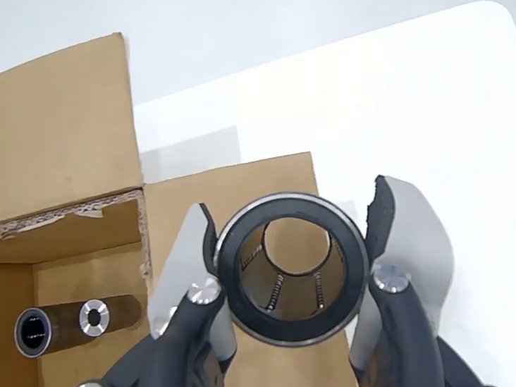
If a sideways scanning beam hits the metal cylinder at <51, 328> after the dark linear bearing, is it travelling toward the right or left?
left
Which direction, right or left from the camera's perspective, does the dark linear bearing travel if someone pushes it directly away from the metal cylinder at <51, 328>?
right
Sliding a ruler held flat across the picture from its top edge downward, which of the metal cylinder at <51, 328> or the dark linear bearing does the ruler reach first?
the dark linear bearing
Suppose the dark linear bearing were placed in the metal cylinder at <51, 328>'s spot. Would it appear smaller in the camera image than it does now?
yes
